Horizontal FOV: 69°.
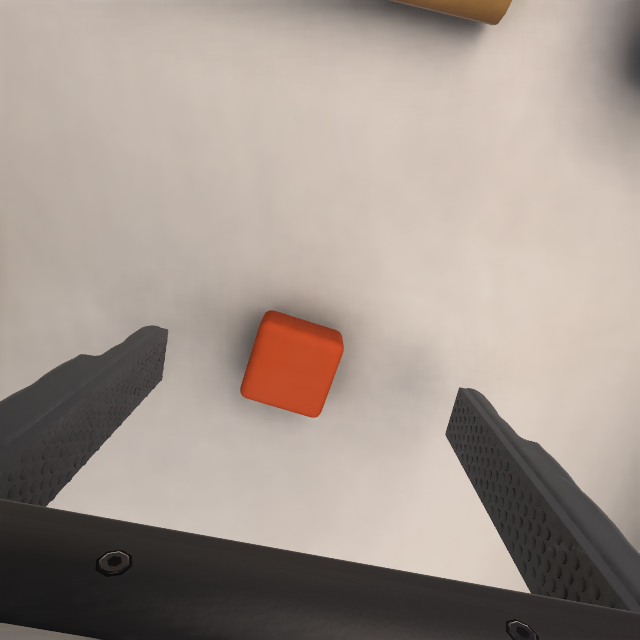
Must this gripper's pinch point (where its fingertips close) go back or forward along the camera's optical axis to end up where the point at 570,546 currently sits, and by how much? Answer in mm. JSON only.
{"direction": "back", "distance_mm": 94}

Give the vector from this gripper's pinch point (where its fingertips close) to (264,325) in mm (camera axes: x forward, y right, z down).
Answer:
(0, -20, -26)

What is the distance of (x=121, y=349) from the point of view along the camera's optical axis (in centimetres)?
16.5

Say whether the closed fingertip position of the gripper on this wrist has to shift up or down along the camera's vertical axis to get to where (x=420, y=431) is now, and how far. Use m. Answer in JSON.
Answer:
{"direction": "down", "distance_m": 0.031}

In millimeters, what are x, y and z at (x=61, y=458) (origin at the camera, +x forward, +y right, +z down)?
(122, -68, 36)

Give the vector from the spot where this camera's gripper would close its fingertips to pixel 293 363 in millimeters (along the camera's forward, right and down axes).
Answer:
(4, -8, -8)

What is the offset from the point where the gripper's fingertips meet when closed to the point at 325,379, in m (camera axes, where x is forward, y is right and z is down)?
(0.006, 0.007, -0.001)

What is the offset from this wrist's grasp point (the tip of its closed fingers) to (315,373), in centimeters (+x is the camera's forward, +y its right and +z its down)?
(0.5, 0.2, -0.4)

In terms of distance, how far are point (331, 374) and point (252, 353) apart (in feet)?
0.122

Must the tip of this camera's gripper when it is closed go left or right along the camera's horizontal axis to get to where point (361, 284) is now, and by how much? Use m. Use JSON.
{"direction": "right", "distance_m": 0.024}

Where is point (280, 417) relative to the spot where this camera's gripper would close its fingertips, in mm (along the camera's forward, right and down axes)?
(38, -17, 23)

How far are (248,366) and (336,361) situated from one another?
40 millimetres

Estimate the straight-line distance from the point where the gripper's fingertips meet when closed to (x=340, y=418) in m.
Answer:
0.048

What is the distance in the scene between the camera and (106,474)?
0.254 metres

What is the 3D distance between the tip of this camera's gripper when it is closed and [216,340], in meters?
0.057

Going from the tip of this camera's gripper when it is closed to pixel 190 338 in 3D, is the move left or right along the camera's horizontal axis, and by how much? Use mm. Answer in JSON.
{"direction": "left", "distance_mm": 60}

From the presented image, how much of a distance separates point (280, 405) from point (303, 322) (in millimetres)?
40

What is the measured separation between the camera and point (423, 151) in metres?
0.207

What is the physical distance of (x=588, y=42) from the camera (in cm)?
19.5

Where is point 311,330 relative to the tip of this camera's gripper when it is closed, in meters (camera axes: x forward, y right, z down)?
(0.007, 0.000, -0.023)
